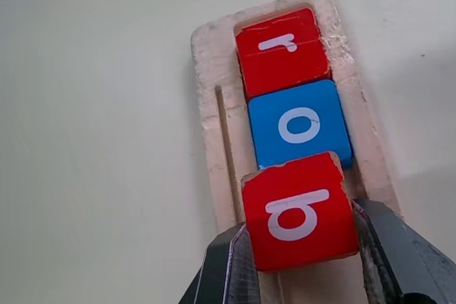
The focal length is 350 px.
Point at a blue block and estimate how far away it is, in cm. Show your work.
Pixel: (296, 121)
Edges: (254, 140), (343, 122)
Apparent size = sqrt((343 - 254)^2 + (140 - 122)^2) = 91 px
Real size ≈ 3.0 cm
Depth = focal length * real size / apparent size = 350 * 3.0 / 91 = 11.5 cm
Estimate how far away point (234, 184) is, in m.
0.12
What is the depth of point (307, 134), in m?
0.11
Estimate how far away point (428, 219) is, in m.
0.11
